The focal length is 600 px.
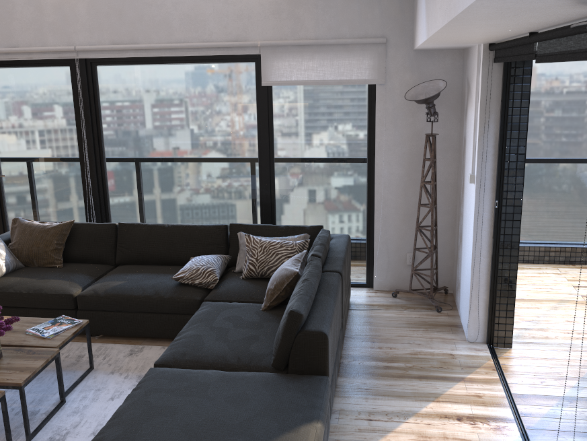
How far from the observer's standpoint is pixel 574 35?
2159mm

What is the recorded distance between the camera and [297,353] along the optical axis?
3.15m

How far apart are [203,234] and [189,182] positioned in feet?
2.36

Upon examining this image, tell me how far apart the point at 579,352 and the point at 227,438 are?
278 centimetres

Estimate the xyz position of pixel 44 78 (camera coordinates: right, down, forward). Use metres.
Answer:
(-2.24, -1.28, 5.39)

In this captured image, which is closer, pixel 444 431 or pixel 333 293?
pixel 444 431

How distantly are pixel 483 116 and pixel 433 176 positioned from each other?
89 cm

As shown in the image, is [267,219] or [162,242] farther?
[267,219]

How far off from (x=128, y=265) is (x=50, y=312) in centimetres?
75

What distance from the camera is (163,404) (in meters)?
2.83

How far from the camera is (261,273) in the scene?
4464 mm

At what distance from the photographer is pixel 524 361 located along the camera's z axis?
13.2 feet

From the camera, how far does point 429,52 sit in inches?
188

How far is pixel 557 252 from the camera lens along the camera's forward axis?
19.6 ft

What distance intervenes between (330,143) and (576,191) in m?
2.65

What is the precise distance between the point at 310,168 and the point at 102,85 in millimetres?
2003

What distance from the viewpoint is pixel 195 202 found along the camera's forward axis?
5459 millimetres

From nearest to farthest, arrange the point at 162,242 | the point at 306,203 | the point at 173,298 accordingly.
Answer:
the point at 173,298
the point at 162,242
the point at 306,203

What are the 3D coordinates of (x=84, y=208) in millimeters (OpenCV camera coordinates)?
(-1972, -114, 5641)

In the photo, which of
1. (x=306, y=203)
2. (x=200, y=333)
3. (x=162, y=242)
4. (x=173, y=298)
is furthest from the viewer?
(x=306, y=203)

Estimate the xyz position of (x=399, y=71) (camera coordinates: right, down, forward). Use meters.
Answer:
(0.86, -1.21, 4.84)

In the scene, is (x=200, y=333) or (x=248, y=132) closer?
(x=200, y=333)

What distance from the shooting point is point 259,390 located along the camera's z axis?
9.67 ft
